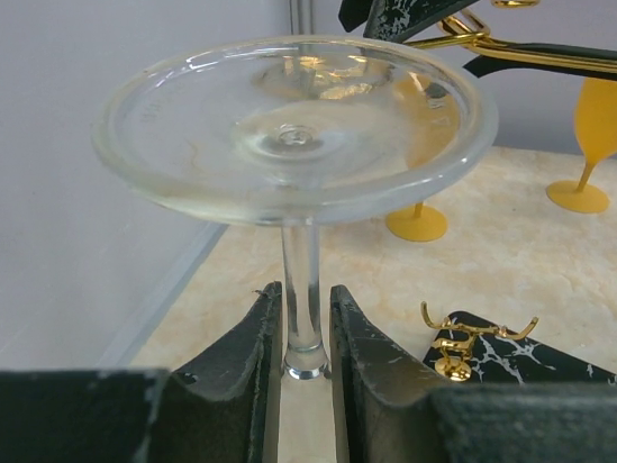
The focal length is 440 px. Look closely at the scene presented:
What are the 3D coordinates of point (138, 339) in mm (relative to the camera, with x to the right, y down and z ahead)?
(-166, 106, 425)

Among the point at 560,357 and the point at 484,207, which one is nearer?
the point at 560,357

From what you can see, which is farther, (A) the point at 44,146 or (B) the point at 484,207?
(B) the point at 484,207

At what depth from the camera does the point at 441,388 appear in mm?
34

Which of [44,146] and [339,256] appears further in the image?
[339,256]

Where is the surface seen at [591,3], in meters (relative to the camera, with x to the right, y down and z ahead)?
(0.386, -0.310, 0.600)

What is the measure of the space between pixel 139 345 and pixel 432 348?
0.901 feet

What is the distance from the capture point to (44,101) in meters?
0.32

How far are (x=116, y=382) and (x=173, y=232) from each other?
480 mm

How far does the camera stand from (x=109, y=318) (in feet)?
1.36

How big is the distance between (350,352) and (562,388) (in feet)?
0.19

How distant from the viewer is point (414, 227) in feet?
1.77

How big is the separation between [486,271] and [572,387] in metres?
0.48

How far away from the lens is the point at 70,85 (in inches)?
13.26

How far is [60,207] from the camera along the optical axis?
0.34 m

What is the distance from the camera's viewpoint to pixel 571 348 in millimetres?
398

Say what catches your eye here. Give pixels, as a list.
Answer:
- clear wine glass [295,127]

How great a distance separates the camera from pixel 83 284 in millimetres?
379
